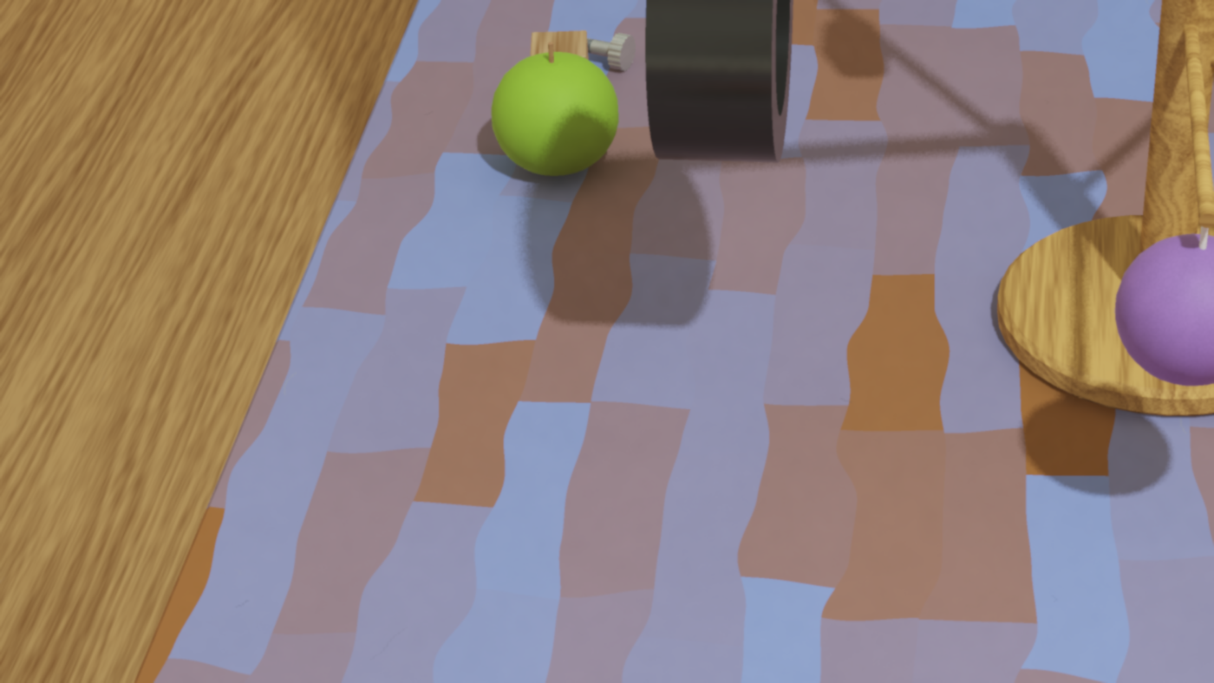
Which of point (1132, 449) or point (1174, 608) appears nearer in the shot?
point (1174, 608)

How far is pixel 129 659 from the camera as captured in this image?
200.4cm

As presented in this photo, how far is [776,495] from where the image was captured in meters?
1.040

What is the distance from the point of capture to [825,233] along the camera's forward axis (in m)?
1.201

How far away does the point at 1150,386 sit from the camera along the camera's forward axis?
106.6 centimetres

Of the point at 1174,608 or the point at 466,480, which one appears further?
the point at 466,480

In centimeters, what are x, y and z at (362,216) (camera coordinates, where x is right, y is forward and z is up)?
(-11.9, 123.3, 6.1)

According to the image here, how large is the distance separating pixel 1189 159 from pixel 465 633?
365 millimetres

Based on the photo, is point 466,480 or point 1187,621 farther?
point 466,480

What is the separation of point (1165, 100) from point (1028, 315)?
0.117m

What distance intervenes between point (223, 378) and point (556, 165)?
1137mm

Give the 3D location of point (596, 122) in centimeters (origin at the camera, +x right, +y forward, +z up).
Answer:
(-0.5, 122.5, 10.6)

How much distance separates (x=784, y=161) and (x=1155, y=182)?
0.232 m

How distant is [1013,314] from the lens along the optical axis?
1114mm

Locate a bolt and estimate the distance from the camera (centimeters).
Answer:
(615, 50), 132.9 centimeters

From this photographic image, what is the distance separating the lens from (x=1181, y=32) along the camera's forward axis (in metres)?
1.032

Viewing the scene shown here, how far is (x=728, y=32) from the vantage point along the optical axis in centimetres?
95.4

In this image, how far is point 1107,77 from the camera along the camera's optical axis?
1311mm
